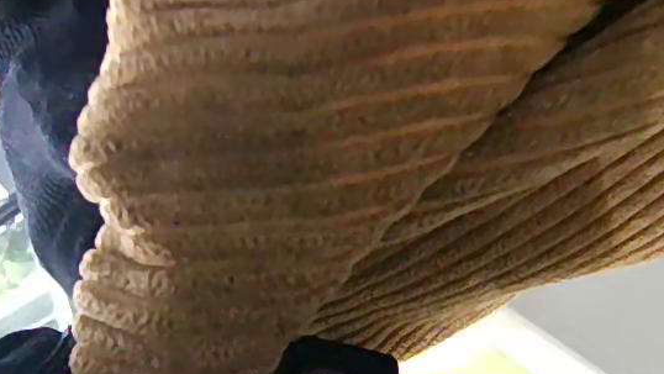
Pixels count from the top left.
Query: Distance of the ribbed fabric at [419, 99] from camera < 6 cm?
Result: no
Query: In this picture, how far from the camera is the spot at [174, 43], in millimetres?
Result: 92 mm
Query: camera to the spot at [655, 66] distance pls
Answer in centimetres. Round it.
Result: 9 cm
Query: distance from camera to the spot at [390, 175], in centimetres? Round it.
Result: 10 cm
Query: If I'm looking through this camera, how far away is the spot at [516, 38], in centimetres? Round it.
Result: 10 cm
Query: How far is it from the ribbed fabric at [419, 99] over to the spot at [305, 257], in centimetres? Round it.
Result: 3 cm
